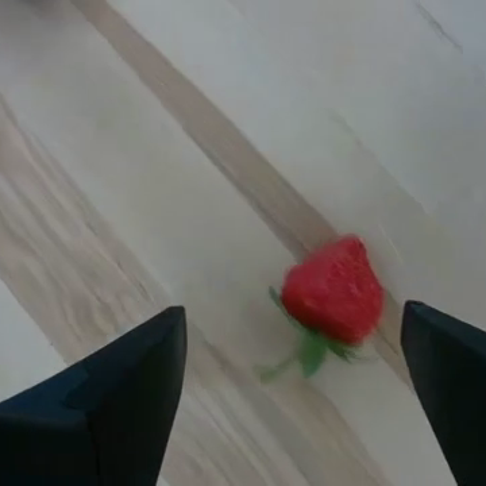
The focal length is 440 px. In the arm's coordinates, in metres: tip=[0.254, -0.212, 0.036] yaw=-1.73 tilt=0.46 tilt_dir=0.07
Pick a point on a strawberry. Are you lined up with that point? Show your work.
Strawberry: at (334, 290)
Going straight down, the gripper lands at: (293, 317)
Offset right in the image ≈ 0.012 m
Offset up in the image ≈ 0.008 m
Image right, in the arm's axes = (cos(yaw), sin(yaw)) = (cos(-1.73), sin(-1.73)) = (-0.159, -0.987)
Image up, in the arm's axes = (-sin(yaw), cos(yaw)) = (0.987, -0.159)
Move = offset right * image right + offset up * image up = 0.012 * (-0.159, -0.987) + 0.008 * (0.987, -0.159) = (0.006, -0.013) m
Target = tip + move = (0.254, -0.212) + (0.006, -0.013) = (0.260, -0.225) m
Distance to move = sqrt(0.006^2 + (-0.013)^2) = 0.014 m
Lined up (within 0.02 m)? 0.014 < 0.02, so yes
